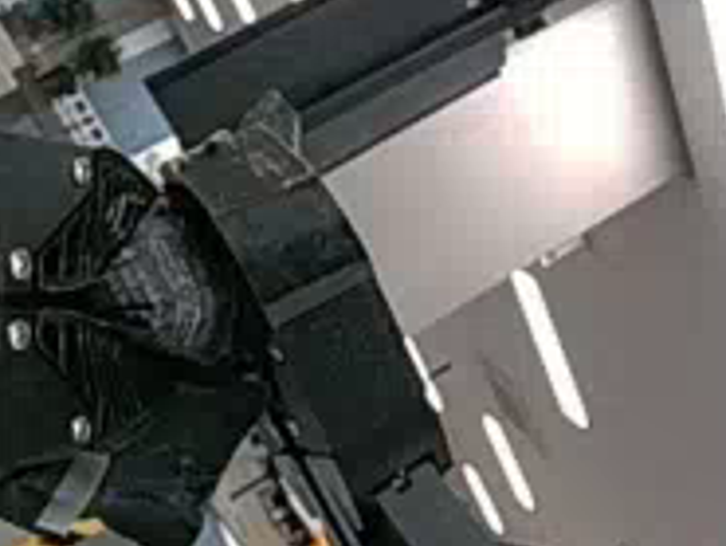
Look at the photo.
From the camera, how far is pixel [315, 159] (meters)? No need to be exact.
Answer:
1.84
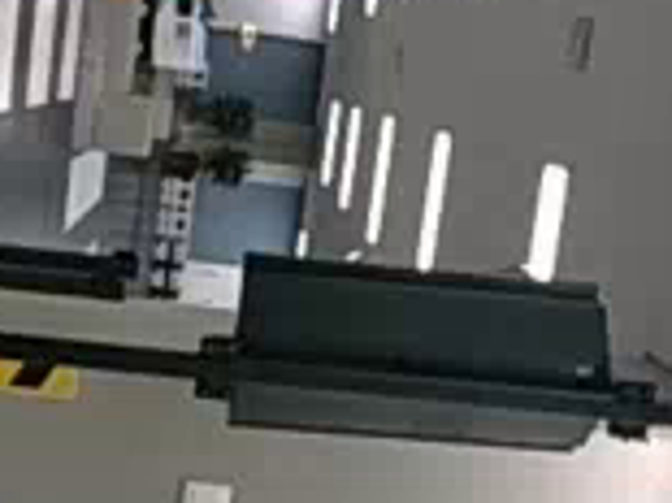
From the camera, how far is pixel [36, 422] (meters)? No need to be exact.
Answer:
2.46
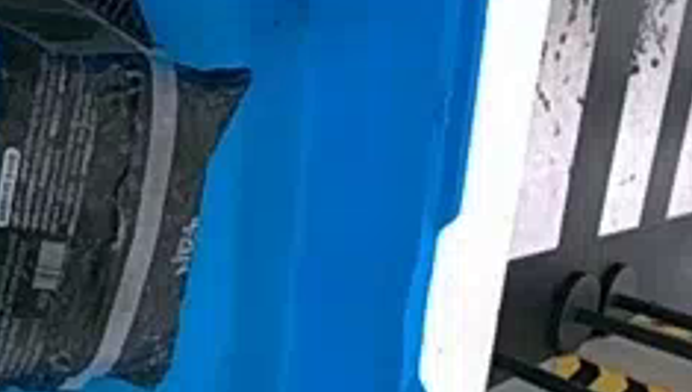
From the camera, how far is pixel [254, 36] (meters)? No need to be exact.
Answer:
0.28
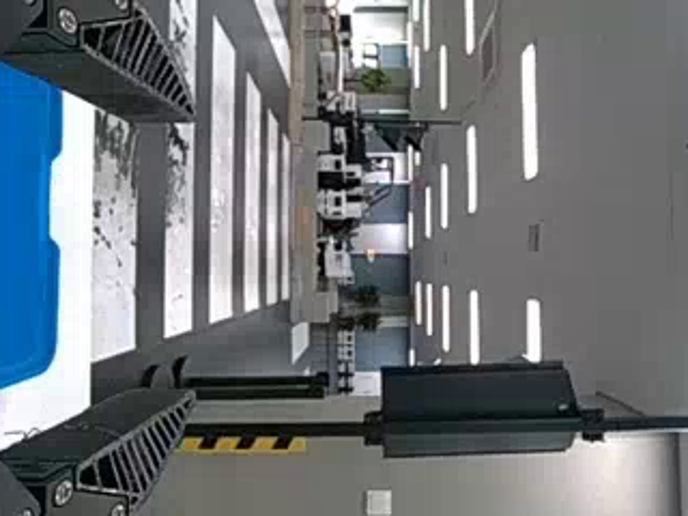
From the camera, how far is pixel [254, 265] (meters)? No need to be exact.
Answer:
4.73
